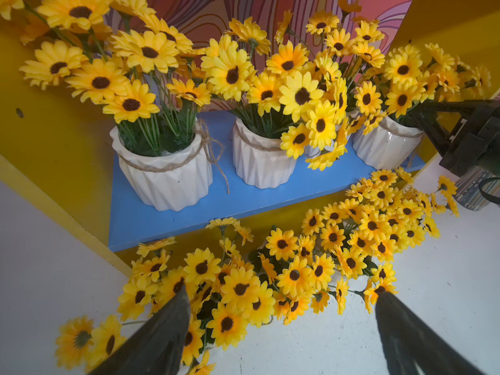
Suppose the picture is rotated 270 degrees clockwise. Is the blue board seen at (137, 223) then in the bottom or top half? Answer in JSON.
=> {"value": "bottom"}
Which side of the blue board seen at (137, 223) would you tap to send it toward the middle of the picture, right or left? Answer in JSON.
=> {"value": "left"}
